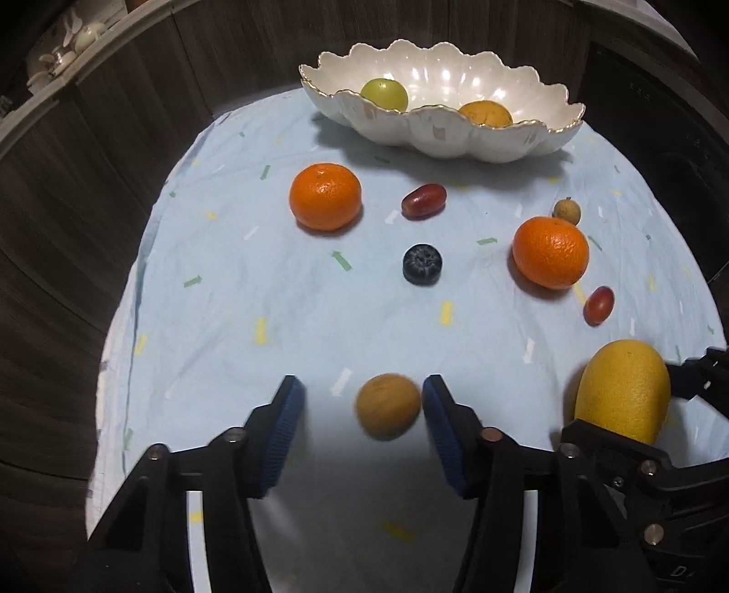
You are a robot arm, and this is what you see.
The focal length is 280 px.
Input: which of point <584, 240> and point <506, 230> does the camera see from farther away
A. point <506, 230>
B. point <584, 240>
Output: A
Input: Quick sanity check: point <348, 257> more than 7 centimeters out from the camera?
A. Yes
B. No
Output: A
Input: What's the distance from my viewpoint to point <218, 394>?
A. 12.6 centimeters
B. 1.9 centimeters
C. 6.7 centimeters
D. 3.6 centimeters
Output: A
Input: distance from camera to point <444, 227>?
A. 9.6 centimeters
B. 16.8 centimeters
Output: B
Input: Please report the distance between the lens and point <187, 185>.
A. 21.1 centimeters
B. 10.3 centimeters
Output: A
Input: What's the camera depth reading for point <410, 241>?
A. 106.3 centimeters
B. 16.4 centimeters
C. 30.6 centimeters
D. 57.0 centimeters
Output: B
